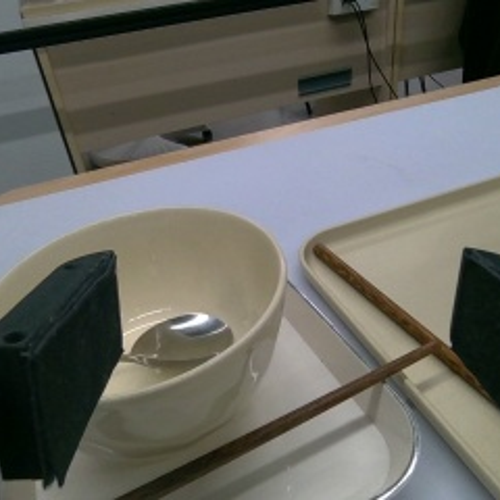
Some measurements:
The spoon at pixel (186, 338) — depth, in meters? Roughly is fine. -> 0.20
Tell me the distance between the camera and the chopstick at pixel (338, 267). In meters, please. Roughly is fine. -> 0.27
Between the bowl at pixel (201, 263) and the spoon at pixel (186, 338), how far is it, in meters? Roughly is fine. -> 0.04
